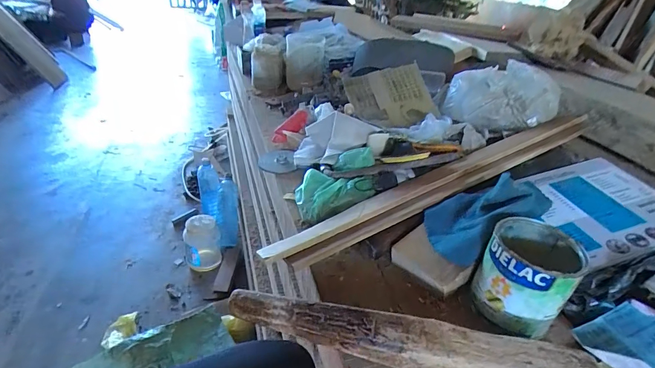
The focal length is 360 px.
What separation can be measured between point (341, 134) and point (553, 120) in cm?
47.3

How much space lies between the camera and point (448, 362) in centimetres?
35.1

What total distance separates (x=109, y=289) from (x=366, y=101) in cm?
107.9

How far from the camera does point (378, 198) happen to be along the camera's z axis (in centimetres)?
59.5

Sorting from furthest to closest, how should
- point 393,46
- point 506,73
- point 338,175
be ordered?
point 393,46 > point 506,73 > point 338,175

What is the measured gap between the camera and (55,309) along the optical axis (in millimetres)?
1157

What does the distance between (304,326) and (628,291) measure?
0.41 metres

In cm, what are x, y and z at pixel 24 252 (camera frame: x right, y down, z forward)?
(-115.8, 26.2, 137.3)

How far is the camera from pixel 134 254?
136.5cm

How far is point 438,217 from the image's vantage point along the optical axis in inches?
21.15

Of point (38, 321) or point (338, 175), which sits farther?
point (38, 321)

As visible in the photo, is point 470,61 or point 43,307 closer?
point 43,307

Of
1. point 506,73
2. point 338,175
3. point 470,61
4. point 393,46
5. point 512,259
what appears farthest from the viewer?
point 470,61

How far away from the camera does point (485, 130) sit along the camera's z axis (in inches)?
31.86

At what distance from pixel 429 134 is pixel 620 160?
0.59 meters

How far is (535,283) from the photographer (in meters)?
0.38

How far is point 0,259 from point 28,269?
15.8 centimetres

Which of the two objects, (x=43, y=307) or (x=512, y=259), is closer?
(x=512, y=259)

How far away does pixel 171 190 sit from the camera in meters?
1.74

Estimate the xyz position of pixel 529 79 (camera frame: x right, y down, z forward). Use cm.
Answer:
(46.4, -24.1, 82.5)

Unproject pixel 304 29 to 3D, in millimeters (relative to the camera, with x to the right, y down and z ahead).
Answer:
(-87, -592, 1372)

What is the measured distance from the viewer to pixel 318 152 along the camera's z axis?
2.381ft

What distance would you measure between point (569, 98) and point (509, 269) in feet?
3.37
